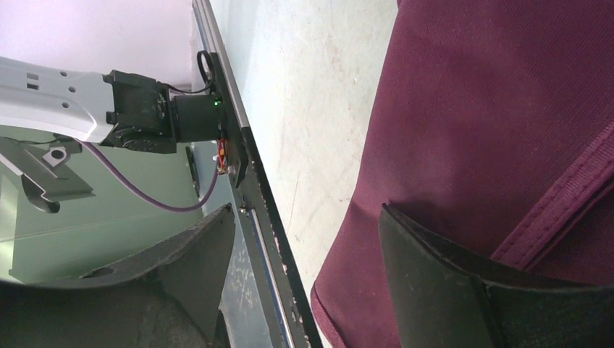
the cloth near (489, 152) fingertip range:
0.081 meters.
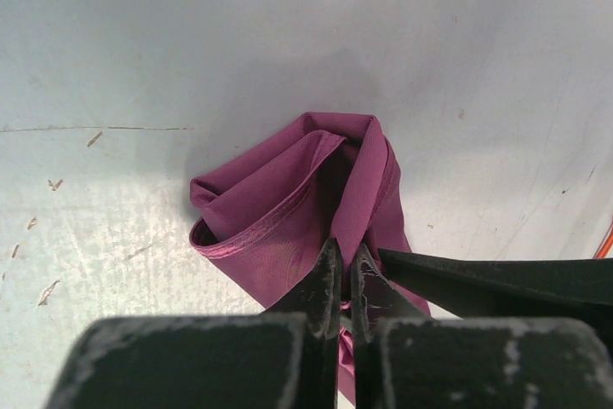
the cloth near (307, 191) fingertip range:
0.029 meters.
